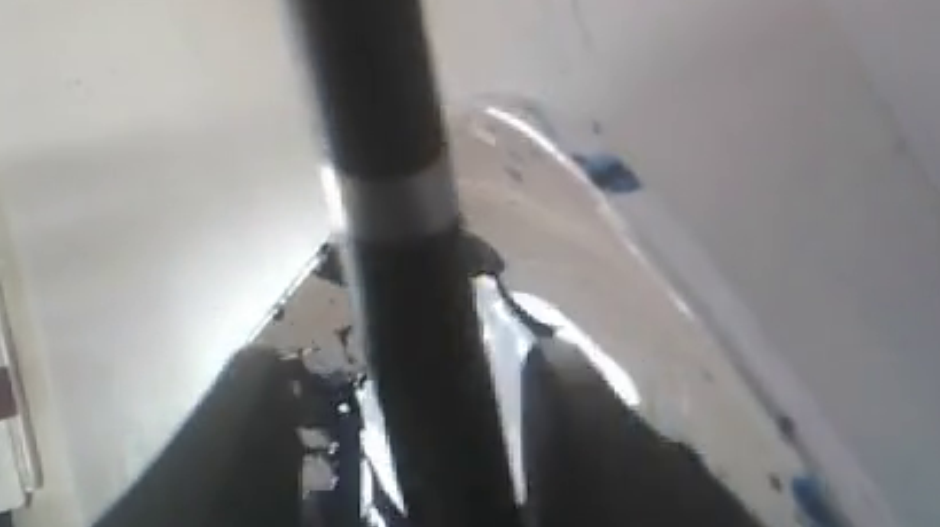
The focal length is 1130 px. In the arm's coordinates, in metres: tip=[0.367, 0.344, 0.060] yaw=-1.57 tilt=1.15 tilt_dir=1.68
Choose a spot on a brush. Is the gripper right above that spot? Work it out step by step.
Brush: at (365, 42)
Spot straight below the gripper: (789, 331)
Offset right in the picture ≈ 0.013 m (as if seen from straight overhead; perspective puts the point's pixel left of the landing spot)
Offset up in the picture ≈ 0.053 m
Picture right, in the arm's axes = (cos(yaw), sin(yaw)) = (cos(-1.57), sin(-1.57)) = (0.001, -1.000)
Picture up, in the arm's axes = (-sin(yaw), cos(yaw)) = (1.000, 0.001)
Move = offset right × picture right + offset up × picture up = 0.013 × (0.001, -1.000) + 0.053 × (1.000, 0.001) = (0.053, -0.013) m
Target = tip + move = (0.367, 0.344) + (0.053, -0.013) = (0.420, 0.331) m
Distance to move = √(0.053² + (-0.013)²) = 0.055 m
Lined up (within 0.02 m)? 0.055 ≥ 0.02, so no
